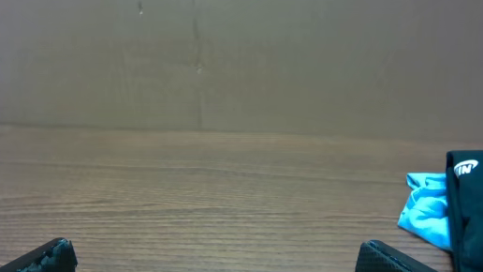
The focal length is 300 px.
The white logo is located 38.9cm from the end effector's fingertips.
